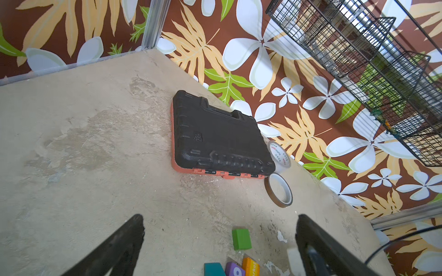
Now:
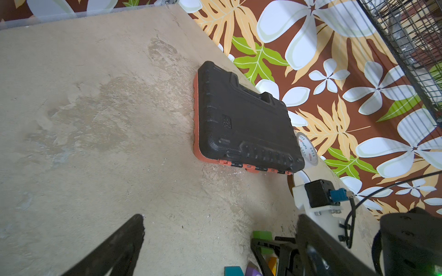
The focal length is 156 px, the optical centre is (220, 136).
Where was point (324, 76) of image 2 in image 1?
[284, 92]
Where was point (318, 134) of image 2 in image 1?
[291, 142]
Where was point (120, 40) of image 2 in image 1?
[105, 82]
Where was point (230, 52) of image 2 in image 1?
[204, 81]
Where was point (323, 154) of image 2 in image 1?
[300, 159]
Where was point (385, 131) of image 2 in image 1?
[345, 130]
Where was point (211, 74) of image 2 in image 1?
[183, 100]
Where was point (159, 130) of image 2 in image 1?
[140, 150]
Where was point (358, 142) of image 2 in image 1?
[326, 143]
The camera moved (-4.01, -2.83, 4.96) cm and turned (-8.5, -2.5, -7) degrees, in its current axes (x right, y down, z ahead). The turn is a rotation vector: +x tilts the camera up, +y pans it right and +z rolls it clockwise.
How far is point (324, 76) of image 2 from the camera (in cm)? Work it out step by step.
Same point in image 1: (284, 92)
Lens distortion: small, but non-square pixels can throw off triangulation
Estimated depth ≈ 45.9 cm
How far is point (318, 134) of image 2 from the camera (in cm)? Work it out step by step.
Same point in image 1: (291, 142)
Lens distortion: small
Corrected for the turn = (291, 142) rotated by (8.5, 2.5, 7) degrees = (300, 128)
Shift in x = 300 - 318 = -18 px
Pixels from centre = 300 - 220 = 80 px
Depth = (focal length × move right - pixels from centre × move ahead) / shift = (156 × (-4.01) - 80 × 4.96) / (-18) = (-625.56 - 396.8) / (-18) = -1022.36 / (-18) = 56.8 cm
